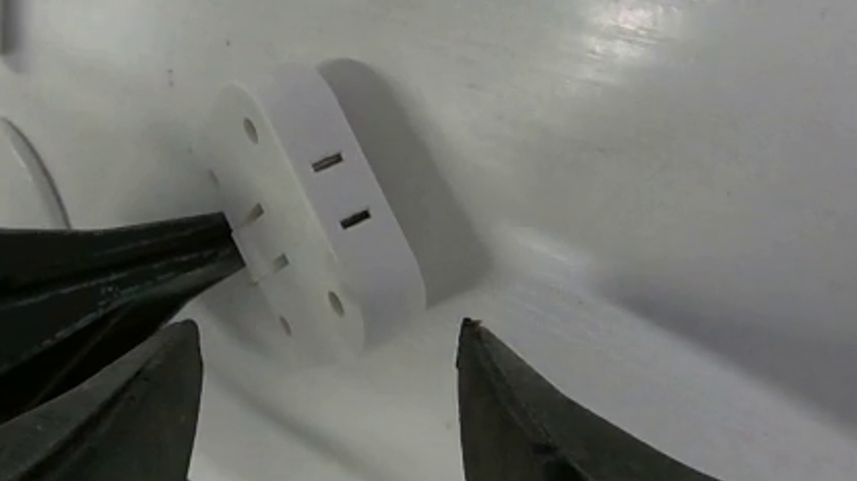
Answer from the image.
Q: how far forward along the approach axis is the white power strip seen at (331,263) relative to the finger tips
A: about 2.1 cm
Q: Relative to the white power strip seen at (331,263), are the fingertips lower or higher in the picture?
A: lower
